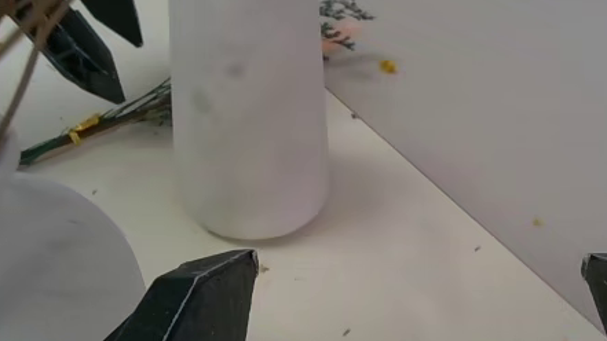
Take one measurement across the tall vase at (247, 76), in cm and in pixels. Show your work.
Actual span: about 6.6 cm
Edge pixels: (173, 80), (322, 74)
Span in pixels = sqrt((322 - 173)^2 + (80 - 74)^2) = 149 px
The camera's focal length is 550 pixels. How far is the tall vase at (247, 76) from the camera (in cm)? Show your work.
Depth = focal length * actual span / span in pixels = 550 * 6.6 / 149 = 24.4 cm
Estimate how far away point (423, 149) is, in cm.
37.4
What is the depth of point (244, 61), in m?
0.219
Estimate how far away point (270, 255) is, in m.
0.285
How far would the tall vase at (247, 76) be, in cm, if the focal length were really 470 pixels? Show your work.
Depth = focal length * actual span / span in pixels = 470 * 6.6 / 149 = 20.8 cm
